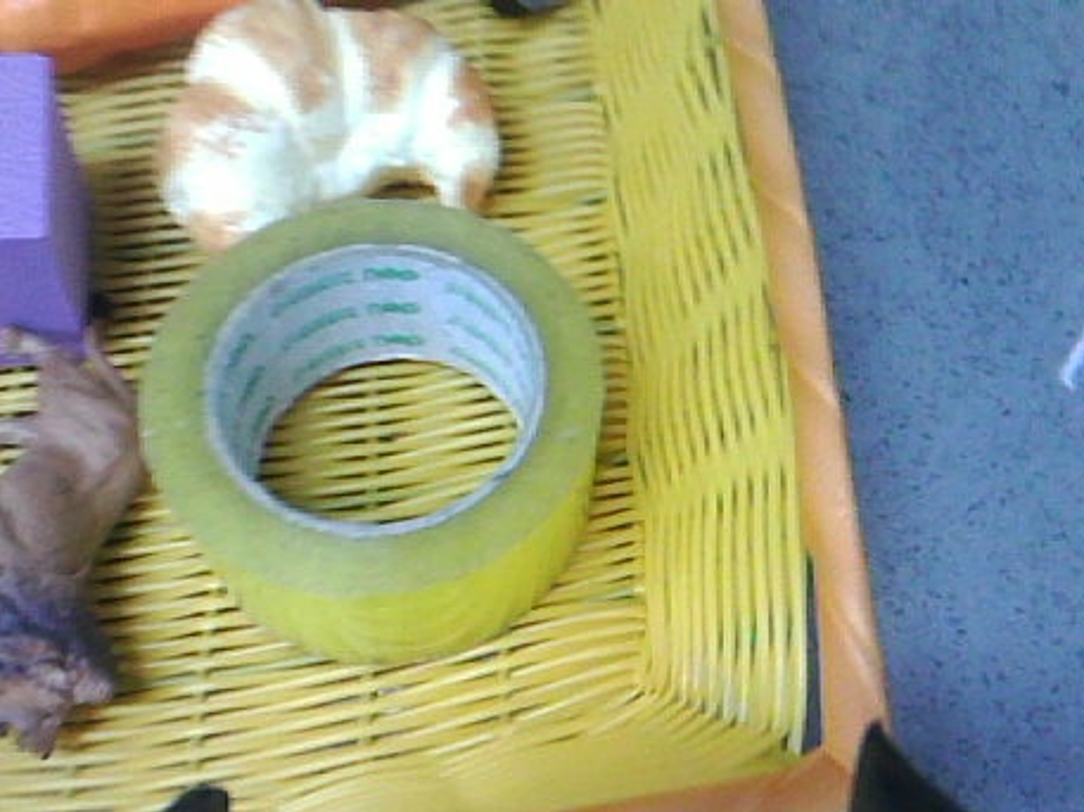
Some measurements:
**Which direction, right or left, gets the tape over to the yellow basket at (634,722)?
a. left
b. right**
b. right

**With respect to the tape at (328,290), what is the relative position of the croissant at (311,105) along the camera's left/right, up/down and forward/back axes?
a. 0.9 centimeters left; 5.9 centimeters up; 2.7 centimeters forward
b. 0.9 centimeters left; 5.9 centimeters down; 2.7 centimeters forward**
a. 0.9 centimeters left; 5.9 centimeters up; 2.7 centimeters forward

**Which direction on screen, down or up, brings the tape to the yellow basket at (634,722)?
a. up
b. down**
b. down

